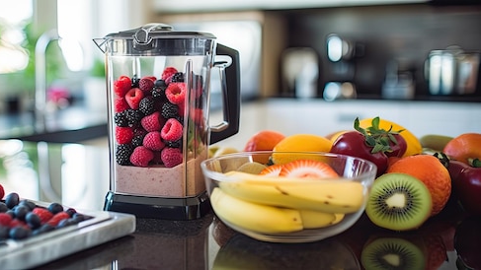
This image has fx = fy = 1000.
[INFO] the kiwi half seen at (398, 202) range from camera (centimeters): 103.0
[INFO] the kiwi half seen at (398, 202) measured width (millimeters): 58
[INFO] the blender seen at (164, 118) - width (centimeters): 14.3
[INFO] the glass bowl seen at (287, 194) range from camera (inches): 36.4
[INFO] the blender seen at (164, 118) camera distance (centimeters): 109.0
